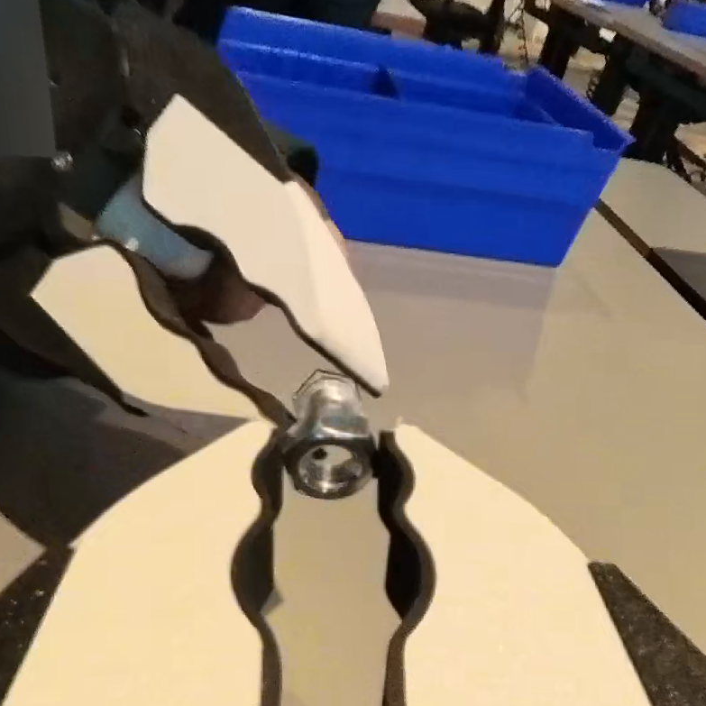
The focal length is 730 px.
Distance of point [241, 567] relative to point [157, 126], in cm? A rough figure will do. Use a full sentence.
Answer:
The straight-line distance between point [157, 126] and point [241, 567] is 15 cm.
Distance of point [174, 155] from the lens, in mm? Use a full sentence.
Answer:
In this image, the depth of point [174, 155] is roughly 199 mm.
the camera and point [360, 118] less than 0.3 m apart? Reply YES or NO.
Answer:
NO
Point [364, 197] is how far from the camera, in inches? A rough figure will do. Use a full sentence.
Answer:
From where the picture was taken, point [364, 197] is about 21 in away.
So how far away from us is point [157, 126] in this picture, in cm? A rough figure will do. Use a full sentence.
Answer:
Relative to the camera, point [157, 126] sits at a depth of 20 cm.
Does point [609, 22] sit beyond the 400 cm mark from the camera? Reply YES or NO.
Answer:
NO
